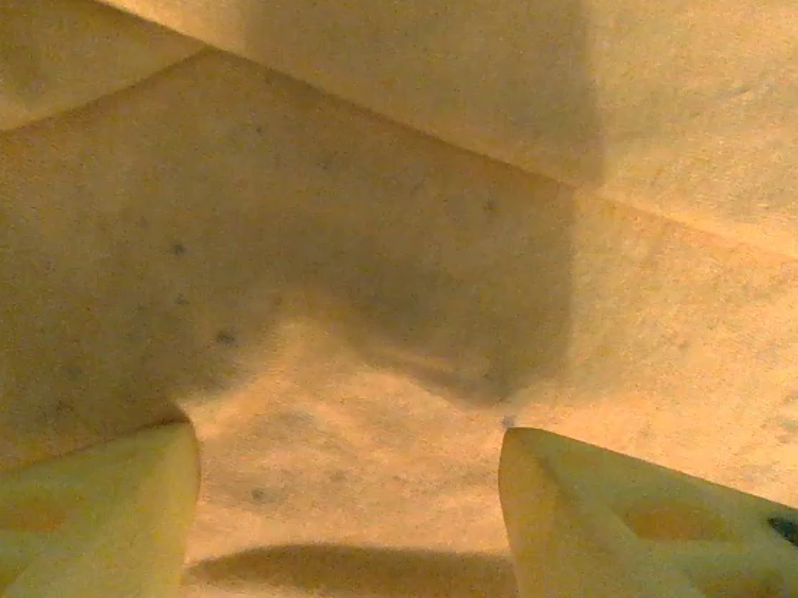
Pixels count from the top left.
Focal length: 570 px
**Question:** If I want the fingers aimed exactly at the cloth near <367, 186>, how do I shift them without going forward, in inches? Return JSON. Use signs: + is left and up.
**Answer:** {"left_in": -0.1, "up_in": 1.7}

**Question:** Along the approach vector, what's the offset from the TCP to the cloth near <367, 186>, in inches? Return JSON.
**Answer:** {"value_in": 0.4}

